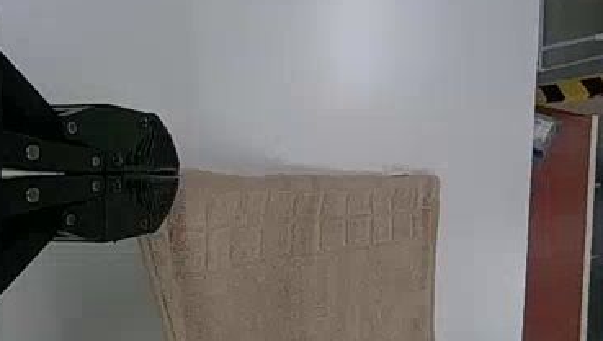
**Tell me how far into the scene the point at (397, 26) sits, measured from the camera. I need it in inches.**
Relative to the camera, the point at (397, 26) sits at a depth of 14.9 in.

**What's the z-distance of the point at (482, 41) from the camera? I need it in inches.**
Seen from the camera, the point at (482, 41) lies at a depth of 17.4 in.

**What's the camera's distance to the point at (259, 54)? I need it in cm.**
The z-distance from the camera to the point at (259, 54) is 30.9 cm.

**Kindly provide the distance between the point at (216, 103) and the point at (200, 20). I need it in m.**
Going straight from the point at (216, 103) to the point at (200, 20) covers 0.068 m.

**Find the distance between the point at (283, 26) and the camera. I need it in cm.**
The estimated depth of the point at (283, 26) from the camera is 32.1 cm.

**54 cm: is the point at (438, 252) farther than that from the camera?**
no

